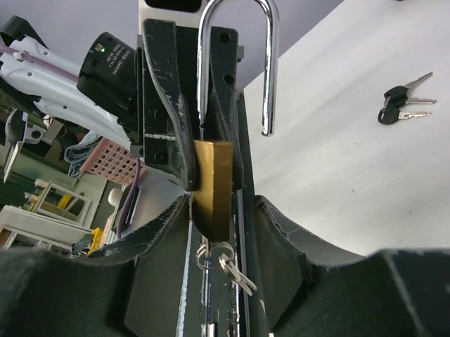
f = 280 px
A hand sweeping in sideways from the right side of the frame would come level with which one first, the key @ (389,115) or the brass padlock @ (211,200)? the key
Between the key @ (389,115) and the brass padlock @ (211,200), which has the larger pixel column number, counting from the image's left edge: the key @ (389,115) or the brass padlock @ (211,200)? the key
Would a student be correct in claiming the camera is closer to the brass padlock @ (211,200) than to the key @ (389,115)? yes
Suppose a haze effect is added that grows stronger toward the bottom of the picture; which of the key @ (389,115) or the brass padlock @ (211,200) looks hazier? the brass padlock
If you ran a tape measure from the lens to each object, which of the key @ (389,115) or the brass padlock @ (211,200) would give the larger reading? the key
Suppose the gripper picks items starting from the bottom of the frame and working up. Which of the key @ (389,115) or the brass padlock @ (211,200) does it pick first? the brass padlock
